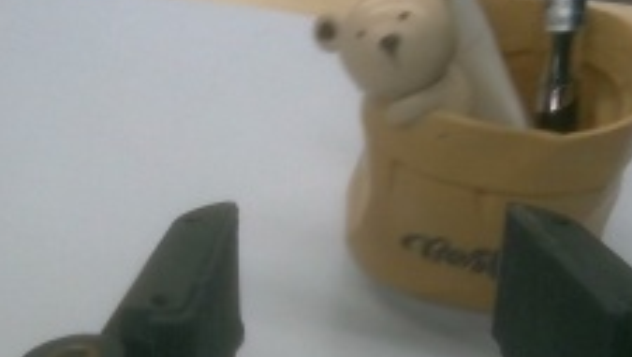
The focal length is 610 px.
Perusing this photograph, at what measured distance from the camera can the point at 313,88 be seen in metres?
0.300

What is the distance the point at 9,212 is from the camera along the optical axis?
0.254m

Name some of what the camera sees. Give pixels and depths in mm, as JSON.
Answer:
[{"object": "tan cup", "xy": [504, 172], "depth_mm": 152}]

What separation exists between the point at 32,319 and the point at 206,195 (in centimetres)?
8.0

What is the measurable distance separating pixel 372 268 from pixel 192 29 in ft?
0.686

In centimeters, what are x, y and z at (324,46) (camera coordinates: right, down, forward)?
(0.2, -3.3, 15.4)

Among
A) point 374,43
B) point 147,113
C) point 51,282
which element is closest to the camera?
point 374,43

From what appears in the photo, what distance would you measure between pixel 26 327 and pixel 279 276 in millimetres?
90

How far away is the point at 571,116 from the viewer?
17.8 centimetres

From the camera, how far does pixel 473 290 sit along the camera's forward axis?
0.184 metres

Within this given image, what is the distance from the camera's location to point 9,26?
0.373 meters

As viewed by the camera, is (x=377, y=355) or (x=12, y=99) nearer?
(x=377, y=355)

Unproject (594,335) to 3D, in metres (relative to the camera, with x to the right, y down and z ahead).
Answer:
(0.033, 0.019, 0.072)

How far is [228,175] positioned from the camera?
0.259 metres

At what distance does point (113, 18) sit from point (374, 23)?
0.272 metres

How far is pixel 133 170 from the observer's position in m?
0.266

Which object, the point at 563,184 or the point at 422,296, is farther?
the point at 422,296

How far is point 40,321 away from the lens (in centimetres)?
21.1
